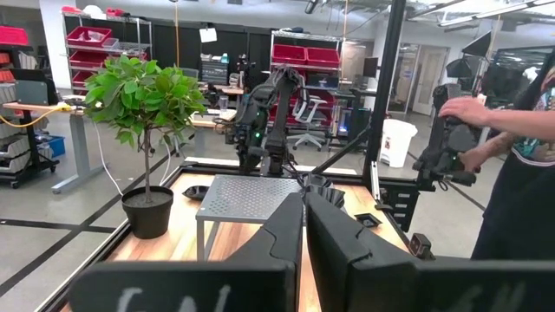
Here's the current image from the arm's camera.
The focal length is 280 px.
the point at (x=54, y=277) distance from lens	1.6m.
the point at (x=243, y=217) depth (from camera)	0.6m.
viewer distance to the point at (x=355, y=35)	4.6m.
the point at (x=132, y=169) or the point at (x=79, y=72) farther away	The point at (x=79, y=72).
